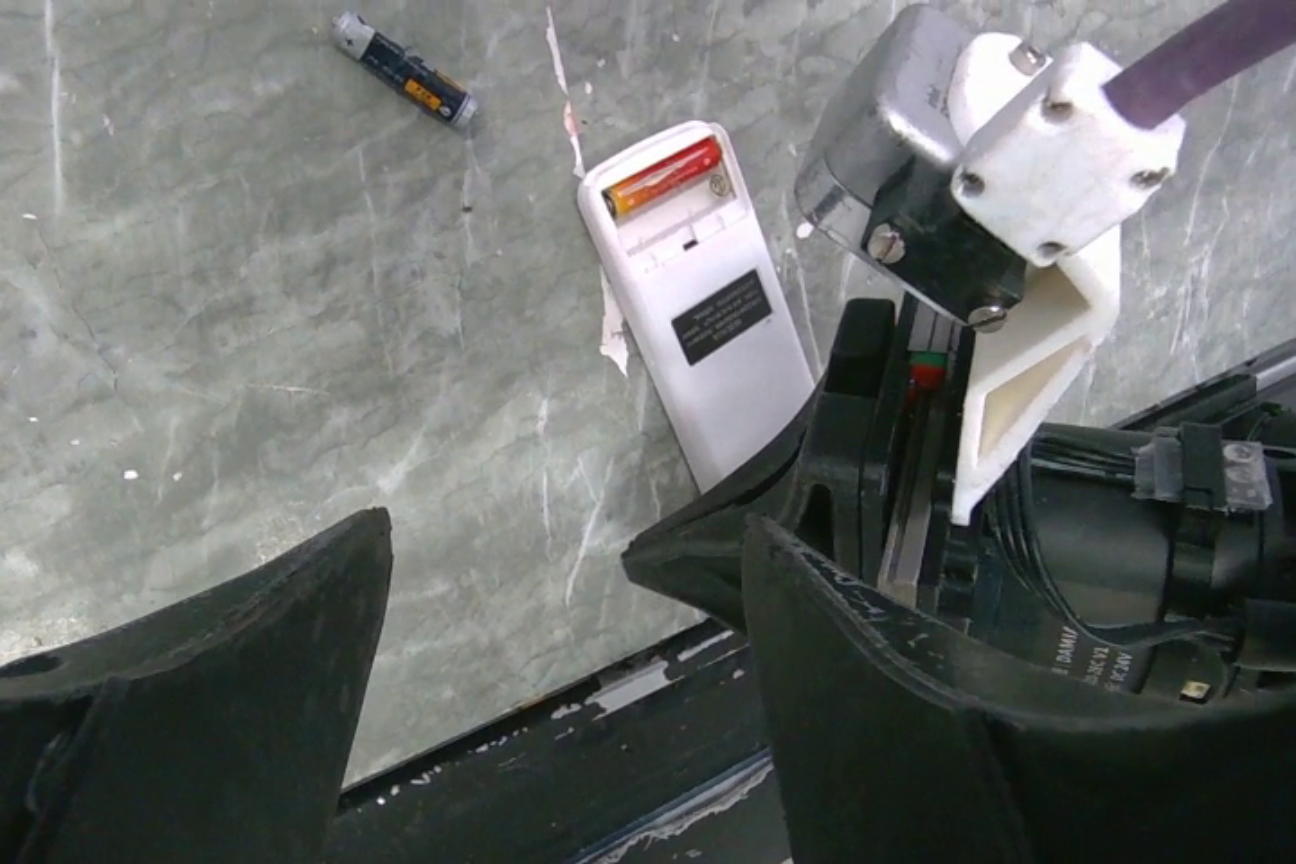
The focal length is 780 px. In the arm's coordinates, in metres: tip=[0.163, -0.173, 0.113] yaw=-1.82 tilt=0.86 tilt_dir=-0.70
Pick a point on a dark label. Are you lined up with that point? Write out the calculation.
Dark label: at (738, 306)
Where the gripper would land, going straight down: (425, 449)
Gap right in the image ≈ 0.100 m
Gap up in the image ≈ 0.045 m
Image right, in the arm's axes = (cos(yaw), sin(yaw)) = (cos(-1.82), sin(-1.82)) = (-0.247, -0.969)
Image up, in the arm's axes = (-sin(yaw), cos(yaw)) = (0.969, -0.247)
Move = gap right × image right + gap up × image up = 0.100 × (-0.247, -0.969) + 0.045 × (0.969, -0.247) = (0.019, -0.108) m
Goal = tip + move = (0.163, -0.173) + (0.019, -0.108) = (0.182, -0.281) m
Distance to move = √(0.019² + (-0.108)²) = 0.110 m
Lined up (within 0.02 m)? 0.110 ≥ 0.02, so no
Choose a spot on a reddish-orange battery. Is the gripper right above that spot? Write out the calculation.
Reddish-orange battery: at (695, 161)
Where the gripper would land, going straight down: (425, 449)
Gap right in the image ≈ 0.083 m
Gap up in the image ≈ 0.091 m
Image right, in the arm's axes = (cos(yaw), sin(yaw)) = (cos(-1.82), sin(-1.82)) = (-0.247, -0.969)
Image up, in the arm's axes = (-sin(yaw), cos(yaw)) = (0.969, -0.247)
Move = gap right × image right + gap up × image up = 0.083 × (-0.247, -0.969) + 0.091 × (0.969, -0.247) = (0.068, -0.103) m
Goal = tip + move = (0.163, -0.173) + (0.068, -0.103) = (0.231, -0.276) m
Distance to move = √(0.068² + (-0.103)²) = 0.123 m
Lined up (within 0.02 m)? 0.123 ≥ 0.02, so no
